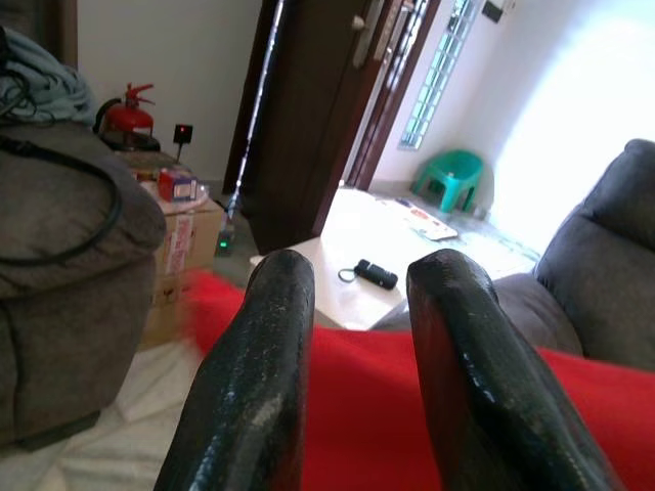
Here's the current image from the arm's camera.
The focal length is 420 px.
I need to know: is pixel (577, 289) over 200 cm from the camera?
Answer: No
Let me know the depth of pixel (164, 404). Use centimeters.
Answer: 105.5 cm
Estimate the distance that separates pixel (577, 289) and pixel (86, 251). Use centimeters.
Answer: 99.1 cm
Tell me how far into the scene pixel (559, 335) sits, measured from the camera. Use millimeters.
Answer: 869 mm
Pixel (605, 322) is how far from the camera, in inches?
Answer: 35.0 in
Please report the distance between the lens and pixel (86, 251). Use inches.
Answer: 25.1 in
